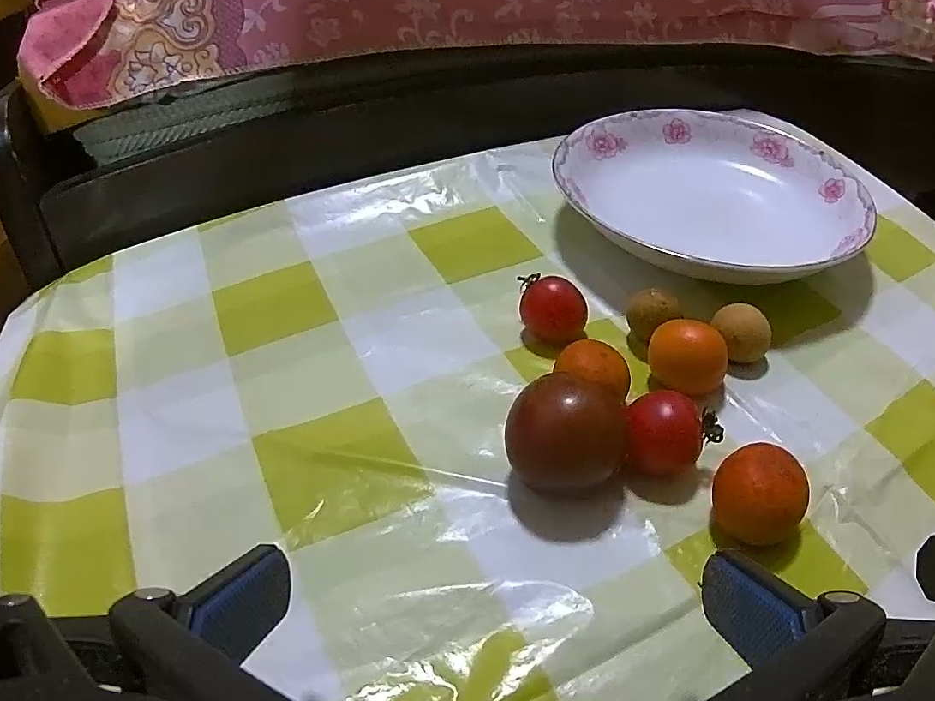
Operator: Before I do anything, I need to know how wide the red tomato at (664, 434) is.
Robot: roughly 0.027 m
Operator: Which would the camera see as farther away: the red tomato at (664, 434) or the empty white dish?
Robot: The empty white dish is deeper.
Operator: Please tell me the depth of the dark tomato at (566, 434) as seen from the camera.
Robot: Depth: 0.200 m.
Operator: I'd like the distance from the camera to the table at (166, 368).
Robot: Around 0.266 m.
